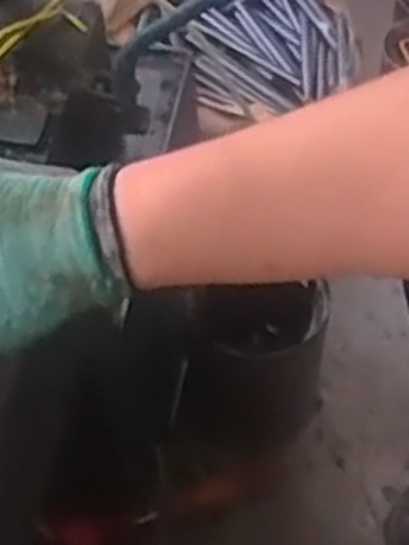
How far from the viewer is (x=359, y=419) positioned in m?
0.93

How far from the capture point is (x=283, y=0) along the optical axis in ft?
3.50

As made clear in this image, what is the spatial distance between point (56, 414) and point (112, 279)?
1.509 feet

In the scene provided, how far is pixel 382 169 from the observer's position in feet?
1.33

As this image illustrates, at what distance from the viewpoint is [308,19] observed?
105.5 cm

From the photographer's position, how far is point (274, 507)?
0.88 m

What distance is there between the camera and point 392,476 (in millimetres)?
901

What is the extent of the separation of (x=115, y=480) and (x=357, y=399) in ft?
0.77

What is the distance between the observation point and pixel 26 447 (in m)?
0.82

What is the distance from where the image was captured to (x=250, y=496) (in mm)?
884

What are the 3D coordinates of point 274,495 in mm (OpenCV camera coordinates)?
(62, 191, 889)

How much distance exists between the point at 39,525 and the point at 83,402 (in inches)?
4.37

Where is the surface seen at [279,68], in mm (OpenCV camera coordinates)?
(81, -221, 1058)

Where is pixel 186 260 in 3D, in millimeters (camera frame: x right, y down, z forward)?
(-7, -5, 414)

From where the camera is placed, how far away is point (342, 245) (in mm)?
417

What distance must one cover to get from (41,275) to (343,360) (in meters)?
0.58
